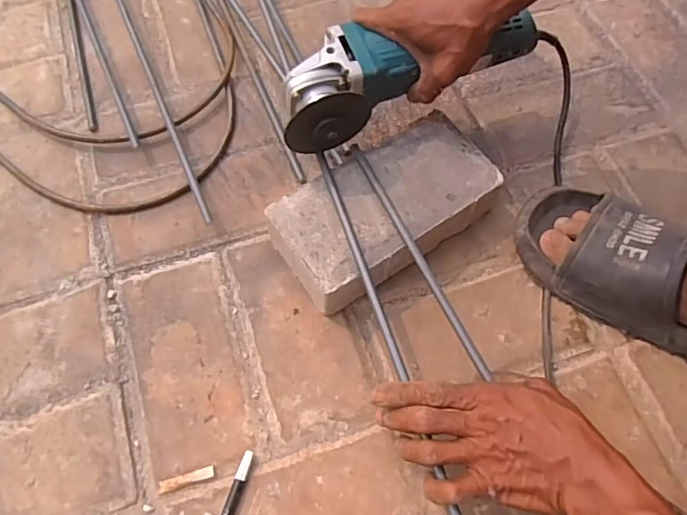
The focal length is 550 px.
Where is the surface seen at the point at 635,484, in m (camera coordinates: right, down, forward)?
(0.186, 0.144, 0.351)

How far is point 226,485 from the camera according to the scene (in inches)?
17.54

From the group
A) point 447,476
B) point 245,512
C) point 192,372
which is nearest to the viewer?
point 447,476

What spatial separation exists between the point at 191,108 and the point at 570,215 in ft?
1.398

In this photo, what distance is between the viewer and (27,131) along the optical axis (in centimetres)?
60.0

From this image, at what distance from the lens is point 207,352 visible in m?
0.494

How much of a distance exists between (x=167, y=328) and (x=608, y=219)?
0.415 meters

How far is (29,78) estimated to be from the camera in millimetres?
635

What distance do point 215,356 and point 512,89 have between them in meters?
0.447

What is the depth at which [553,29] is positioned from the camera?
68.6cm

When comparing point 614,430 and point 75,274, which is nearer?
point 614,430

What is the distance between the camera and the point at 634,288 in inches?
18.46

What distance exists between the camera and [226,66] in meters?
0.633

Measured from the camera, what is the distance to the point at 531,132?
610 millimetres

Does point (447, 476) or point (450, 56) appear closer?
point (447, 476)

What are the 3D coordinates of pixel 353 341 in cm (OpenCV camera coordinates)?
(0.9, 7.7, 50.2)

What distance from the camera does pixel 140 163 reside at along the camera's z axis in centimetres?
58.3

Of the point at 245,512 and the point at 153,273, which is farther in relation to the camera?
the point at 153,273

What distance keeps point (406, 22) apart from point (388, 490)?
15.20 inches

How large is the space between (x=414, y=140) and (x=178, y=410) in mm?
327

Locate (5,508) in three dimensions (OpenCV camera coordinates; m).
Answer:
(-0.274, 0.204, 0.439)

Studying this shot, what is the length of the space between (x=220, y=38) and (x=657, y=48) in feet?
1.747

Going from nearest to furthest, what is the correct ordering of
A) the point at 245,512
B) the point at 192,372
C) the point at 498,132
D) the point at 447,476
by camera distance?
the point at 447,476, the point at 245,512, the point at 192,372, the point at 498,132
